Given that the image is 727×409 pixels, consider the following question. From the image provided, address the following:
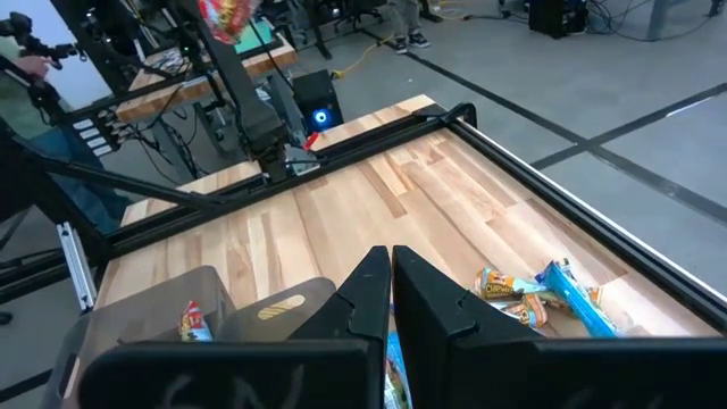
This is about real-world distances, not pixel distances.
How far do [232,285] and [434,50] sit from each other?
3615mm

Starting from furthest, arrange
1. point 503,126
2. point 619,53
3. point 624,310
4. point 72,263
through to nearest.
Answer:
point 619,53, point 503,126, point 72,263, point 624,310

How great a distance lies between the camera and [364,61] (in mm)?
3892

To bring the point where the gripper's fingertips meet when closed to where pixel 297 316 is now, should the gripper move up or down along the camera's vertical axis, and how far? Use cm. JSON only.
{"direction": "down", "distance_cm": 11.9}

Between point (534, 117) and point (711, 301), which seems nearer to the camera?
point (711, 301)

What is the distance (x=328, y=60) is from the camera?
4.217m

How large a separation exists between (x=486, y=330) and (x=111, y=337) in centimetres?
59.9

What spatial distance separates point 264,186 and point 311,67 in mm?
3694

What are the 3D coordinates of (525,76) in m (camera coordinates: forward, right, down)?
(2.752, 1.229, -0.937)

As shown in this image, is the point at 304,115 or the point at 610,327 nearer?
the point at 610,327

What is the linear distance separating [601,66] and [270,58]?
2.367 m

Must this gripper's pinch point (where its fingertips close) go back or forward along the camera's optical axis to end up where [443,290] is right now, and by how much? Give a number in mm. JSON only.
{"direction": "back", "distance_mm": 32}

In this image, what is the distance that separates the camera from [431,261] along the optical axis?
1.701 feet

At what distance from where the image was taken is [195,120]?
2.575 m

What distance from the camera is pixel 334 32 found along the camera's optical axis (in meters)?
5.034

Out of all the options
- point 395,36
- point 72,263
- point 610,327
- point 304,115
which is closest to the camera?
point 610,327

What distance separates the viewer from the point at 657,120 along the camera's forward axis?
1.997 m

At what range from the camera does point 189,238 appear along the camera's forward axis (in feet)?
2.290

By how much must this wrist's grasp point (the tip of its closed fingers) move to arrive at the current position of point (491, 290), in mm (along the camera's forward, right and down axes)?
(332, 145, 87)

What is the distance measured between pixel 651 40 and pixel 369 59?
94.92 inches

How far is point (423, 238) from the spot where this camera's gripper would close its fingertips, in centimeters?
45.7

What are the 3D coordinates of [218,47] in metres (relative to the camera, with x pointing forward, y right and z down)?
(0.603, -0.233, -0.253)

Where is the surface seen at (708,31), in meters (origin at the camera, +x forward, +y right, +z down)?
(2.626, 2.482, -1.219)

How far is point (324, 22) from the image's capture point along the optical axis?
4771 millimetres

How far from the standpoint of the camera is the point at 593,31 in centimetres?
312.0

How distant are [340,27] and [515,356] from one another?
5575 millimetres
